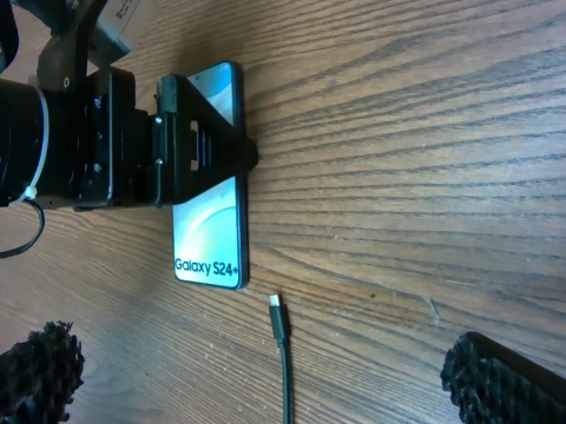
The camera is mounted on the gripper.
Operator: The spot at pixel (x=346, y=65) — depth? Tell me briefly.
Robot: About 8.4 inches from the camera.
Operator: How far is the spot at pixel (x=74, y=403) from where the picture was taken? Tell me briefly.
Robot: 17.3 inches, roughly.
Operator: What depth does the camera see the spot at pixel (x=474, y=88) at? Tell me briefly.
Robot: Roughly 6.9 inches from the viewpoint.
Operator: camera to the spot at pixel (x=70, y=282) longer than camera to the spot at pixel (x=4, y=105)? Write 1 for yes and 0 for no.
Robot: 1
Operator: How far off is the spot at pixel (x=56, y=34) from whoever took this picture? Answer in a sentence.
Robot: It's 8.2 inches away.
